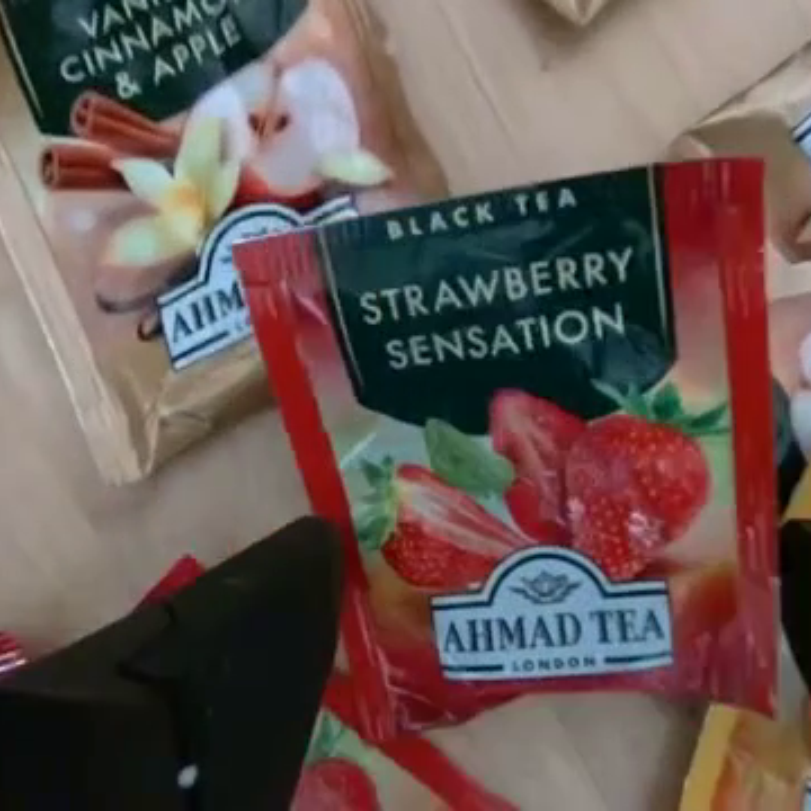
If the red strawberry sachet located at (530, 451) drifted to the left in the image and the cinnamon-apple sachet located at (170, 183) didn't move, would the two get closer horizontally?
yes
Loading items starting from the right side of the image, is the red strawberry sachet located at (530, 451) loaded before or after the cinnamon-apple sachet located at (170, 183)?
before
